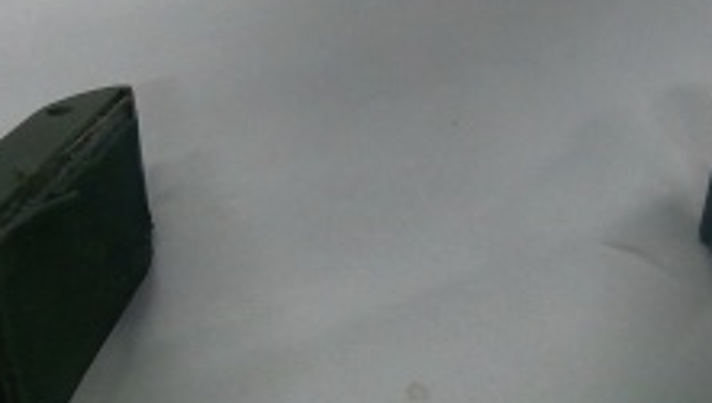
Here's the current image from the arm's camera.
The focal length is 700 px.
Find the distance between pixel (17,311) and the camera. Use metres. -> 0.07 metres
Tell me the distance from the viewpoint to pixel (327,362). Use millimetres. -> 99 millimetres
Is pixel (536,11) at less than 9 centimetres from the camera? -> nope
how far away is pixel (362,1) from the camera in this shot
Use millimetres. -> 118 millimetres
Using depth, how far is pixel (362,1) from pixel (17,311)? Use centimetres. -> 8 centimetres
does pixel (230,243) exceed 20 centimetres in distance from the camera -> nope
